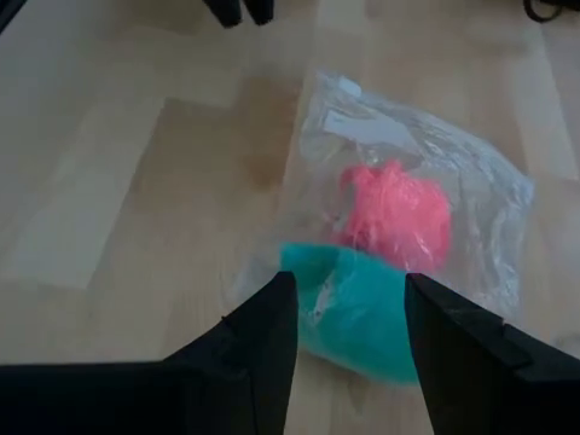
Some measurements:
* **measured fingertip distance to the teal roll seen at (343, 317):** 5.2 cm
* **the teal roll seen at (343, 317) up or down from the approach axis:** down
